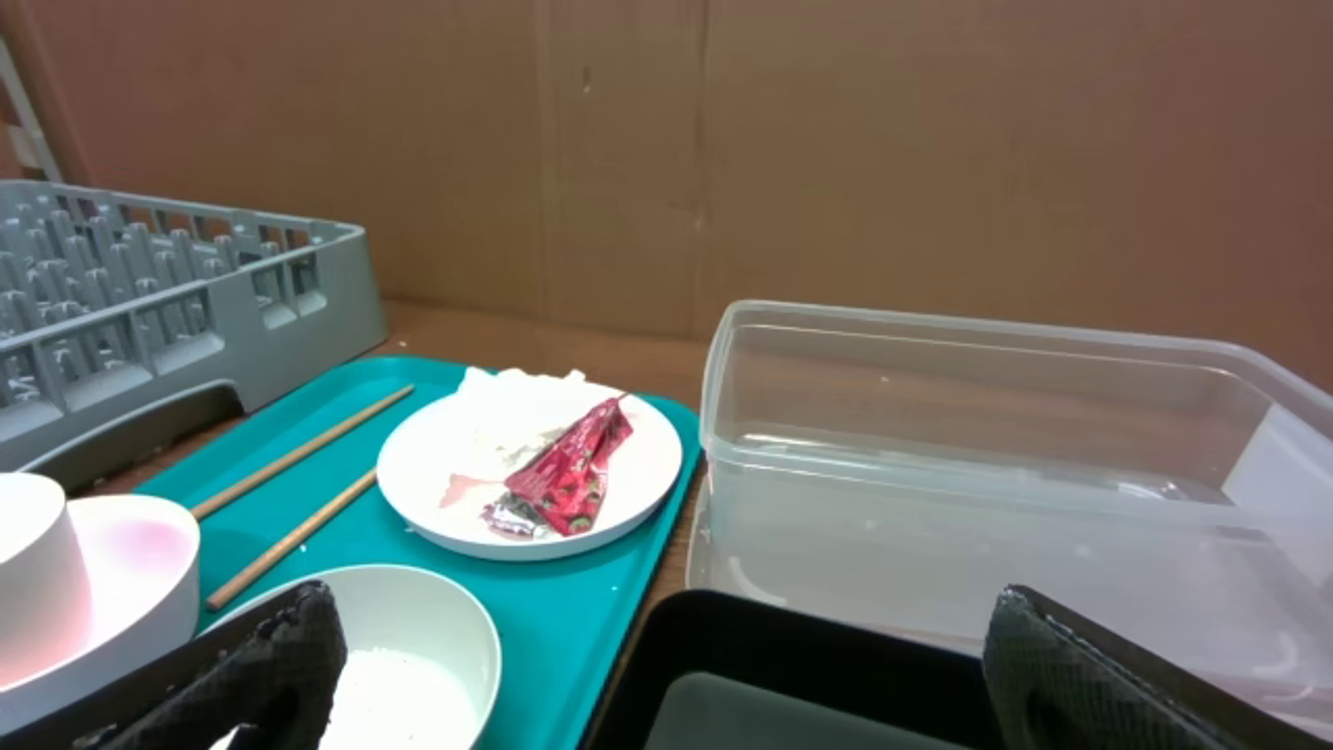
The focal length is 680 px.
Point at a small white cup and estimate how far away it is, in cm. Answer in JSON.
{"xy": [32, 584], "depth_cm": 23.6}
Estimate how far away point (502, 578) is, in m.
0.350
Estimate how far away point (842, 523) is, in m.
0.294
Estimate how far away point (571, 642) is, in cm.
31.4
